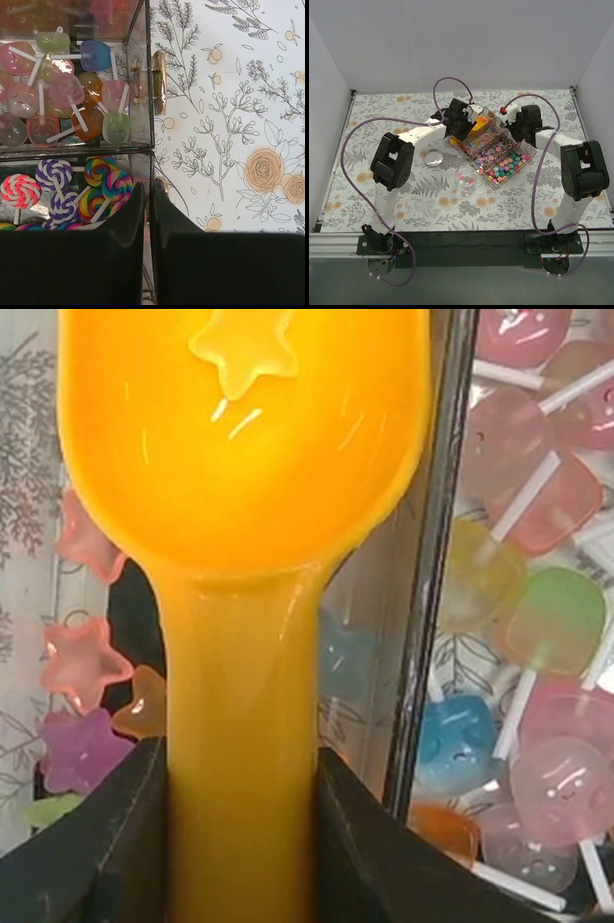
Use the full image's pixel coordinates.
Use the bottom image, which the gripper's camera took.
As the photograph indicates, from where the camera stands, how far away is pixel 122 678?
0.190 m

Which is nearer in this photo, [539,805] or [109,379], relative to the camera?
[109,379]

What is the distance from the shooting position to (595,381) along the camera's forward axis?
0.577 ft

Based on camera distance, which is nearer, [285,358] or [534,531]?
[285,358]

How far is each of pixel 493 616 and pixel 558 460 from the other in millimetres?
34

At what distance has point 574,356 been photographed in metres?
0.175

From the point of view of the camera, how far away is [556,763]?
0.183 m

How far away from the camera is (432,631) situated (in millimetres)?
185

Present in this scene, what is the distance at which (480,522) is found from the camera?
180 millimetres

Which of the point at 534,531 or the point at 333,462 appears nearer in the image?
the point at 333,462

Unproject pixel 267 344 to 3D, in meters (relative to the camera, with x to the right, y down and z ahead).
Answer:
(-0.006, -0.039, 0.124)

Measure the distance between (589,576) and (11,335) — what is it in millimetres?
135

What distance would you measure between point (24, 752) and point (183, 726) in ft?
0.296

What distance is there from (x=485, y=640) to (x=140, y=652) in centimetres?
7.5

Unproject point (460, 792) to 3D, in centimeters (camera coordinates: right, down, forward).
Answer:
(3.3, 3.8, 18.7)

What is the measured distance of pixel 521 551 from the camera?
7.07 inches

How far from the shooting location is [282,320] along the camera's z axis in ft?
0.407
